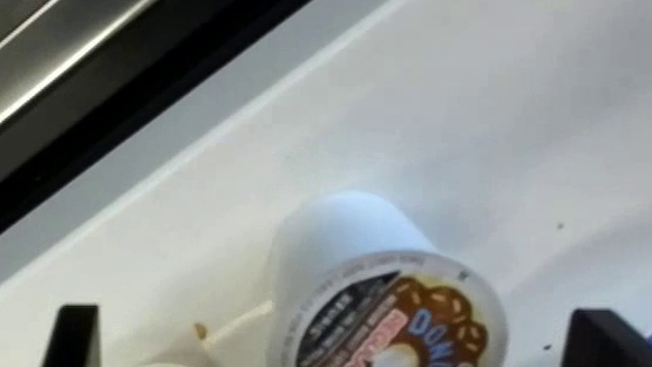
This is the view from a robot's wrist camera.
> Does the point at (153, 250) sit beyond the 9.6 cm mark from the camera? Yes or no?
yes
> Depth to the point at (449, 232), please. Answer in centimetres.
22.7
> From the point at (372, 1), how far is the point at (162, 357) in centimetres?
10.4
